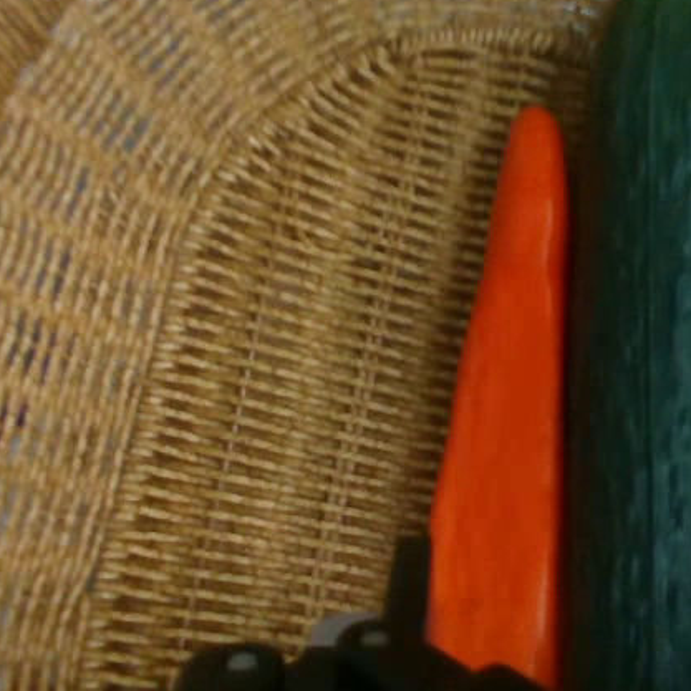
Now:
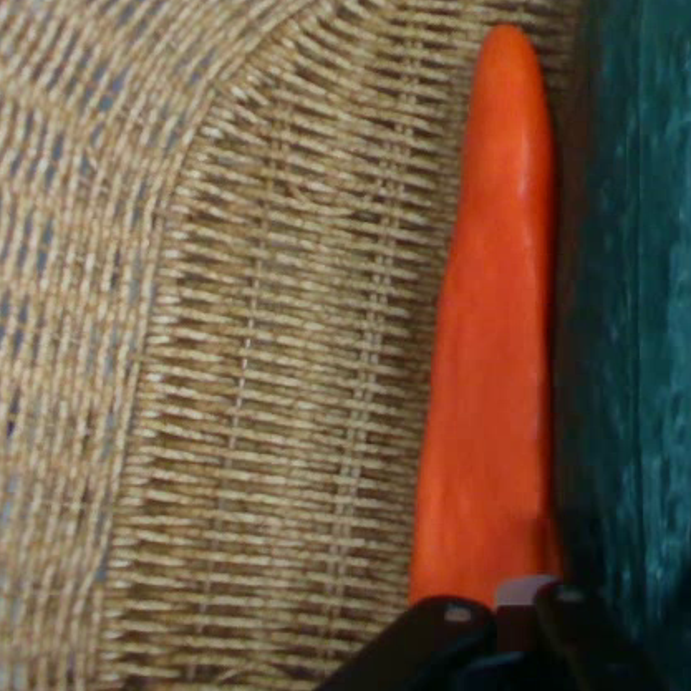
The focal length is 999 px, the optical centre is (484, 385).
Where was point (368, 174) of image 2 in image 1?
[371, 225]
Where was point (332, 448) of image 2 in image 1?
[321, 476]
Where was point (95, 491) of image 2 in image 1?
[90, 505]
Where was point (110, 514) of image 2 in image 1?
[102, 528]
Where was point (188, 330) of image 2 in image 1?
[191, 358]
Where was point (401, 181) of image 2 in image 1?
[402, 233]
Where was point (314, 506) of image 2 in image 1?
[299, 530]
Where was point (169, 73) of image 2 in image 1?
[191, 120]
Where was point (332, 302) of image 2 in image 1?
[330, 340]
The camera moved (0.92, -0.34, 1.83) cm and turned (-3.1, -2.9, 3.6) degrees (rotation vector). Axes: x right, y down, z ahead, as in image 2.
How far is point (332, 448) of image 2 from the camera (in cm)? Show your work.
Match in image 1: (321, 476)
Lens distortion: small
Without the rotation = (321, 476) rotated by (3.1, 2.9, -3.6) degrees = (377, 430)
Parallax in x = 377 - 332 = 45 px
Pixels from centre = 377 - 484 = -107 px
Depth = (focal length × move right - pixels from centre × move ahead) / parallax = (999 × 0.92 - (-107) × 1.83) / 45 = (919.08 - (-195.81)) / 45 = 1114.89 / 45 = 24.8 cm
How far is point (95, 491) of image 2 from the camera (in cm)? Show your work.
Match in image 1: (90, 505)
Lens distortion: small
Without the rotation = (90, 505) rotated by (3.1, 2.9, -3.6) degrees = (156, 471)
Parallax in x = 156 - 95 = 61 px
Pixels from centre = 156 - 484 = -328 px
Depth = (focal length × move right - pixels from centre × move ahead) / parallax = (999 × 0.92 - (-328) × 1.83) / 61 = (919.08 - (-600.24)) / 61 = 1519.32 / 61 = 24.9 cm
